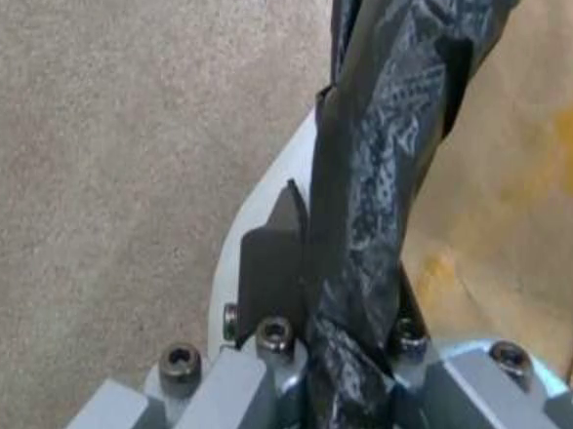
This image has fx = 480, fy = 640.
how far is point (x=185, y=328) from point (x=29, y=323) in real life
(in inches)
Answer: 5
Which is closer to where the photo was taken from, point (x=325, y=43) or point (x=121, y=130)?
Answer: point (x=121, y=130)
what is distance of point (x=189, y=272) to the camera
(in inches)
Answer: 16
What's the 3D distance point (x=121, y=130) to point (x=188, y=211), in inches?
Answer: 3
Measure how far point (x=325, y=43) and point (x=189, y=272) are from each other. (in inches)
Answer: 10
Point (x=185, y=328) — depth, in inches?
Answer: 15
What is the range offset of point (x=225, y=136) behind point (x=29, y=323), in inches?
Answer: 4
